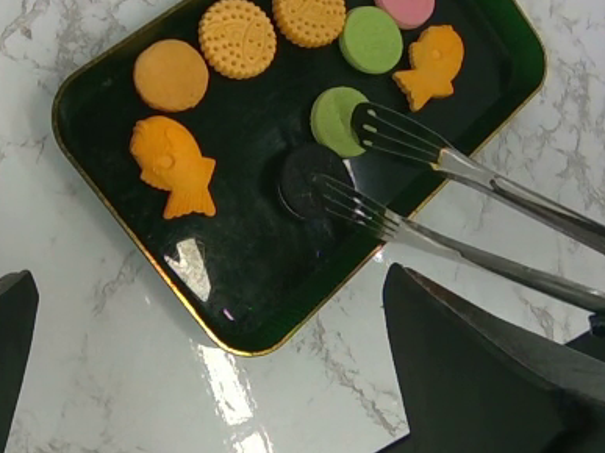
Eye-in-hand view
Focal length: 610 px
Operator: Is the round orange cookie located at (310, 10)'s center x pixel coordinate less than the orange fish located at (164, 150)'s?
Robot: No.
Operator: If a robot misplaced the round orange cookie onto the orange fish's location, which direction in the image fixes it, left or right?
Robot: Right.
